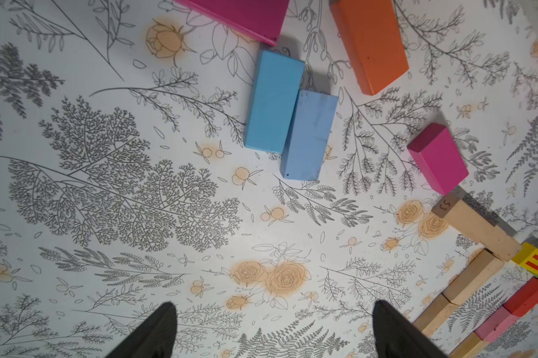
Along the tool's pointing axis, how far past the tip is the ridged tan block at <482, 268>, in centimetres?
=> Something like 13.8 cm.
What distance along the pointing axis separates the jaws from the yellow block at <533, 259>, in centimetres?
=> Around 15.1 cm to go.
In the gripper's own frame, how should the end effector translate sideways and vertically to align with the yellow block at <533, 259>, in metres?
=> The sideways and vertical offset from the gripper's axis to the yellow block at <533, 259> is 0.337 m to the right and 0.121 m down.
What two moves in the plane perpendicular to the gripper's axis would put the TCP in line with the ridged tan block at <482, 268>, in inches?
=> You'd move 10.2 in to the right and 4.7 in down.
